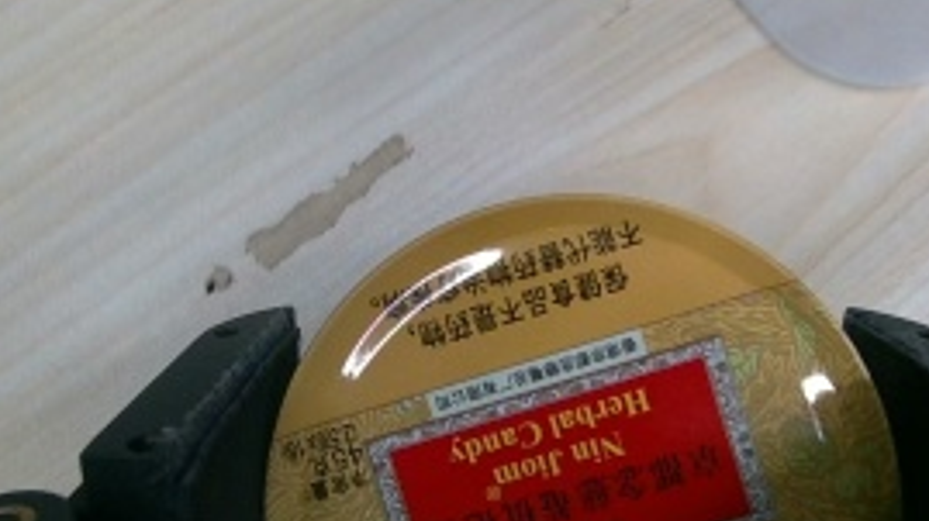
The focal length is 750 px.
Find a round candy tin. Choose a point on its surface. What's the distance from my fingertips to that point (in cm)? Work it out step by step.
Where the fingertips would meet: pixel (564, 357), depth ≈ 11.4 cm
Round candy tin: pixel (585, 470), depth ≈ 7.4 cm
Forward = object depth - fingertip depth = 7.4 - 11.4 = -4.0 cm
Right of the fingertips ≈ -0.1 cm
Down from the fingertips ≈ 0.9 cm
Distance = √(forward² + right² + down²) = √((-4.0)² + (-0.1)² + 0.9²) = 4.1 cm
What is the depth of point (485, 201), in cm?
15.2
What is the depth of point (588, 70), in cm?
15.6
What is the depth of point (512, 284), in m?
0.077
